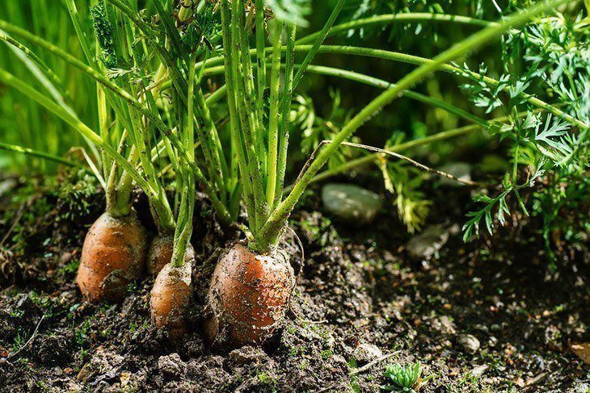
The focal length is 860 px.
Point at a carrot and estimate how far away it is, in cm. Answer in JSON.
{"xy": [248, 296], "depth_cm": 42.9}
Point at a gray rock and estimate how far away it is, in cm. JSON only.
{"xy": [351, 202], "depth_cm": 56.8}
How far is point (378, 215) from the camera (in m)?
0.584
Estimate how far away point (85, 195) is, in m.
0.519
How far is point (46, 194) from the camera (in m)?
0.555
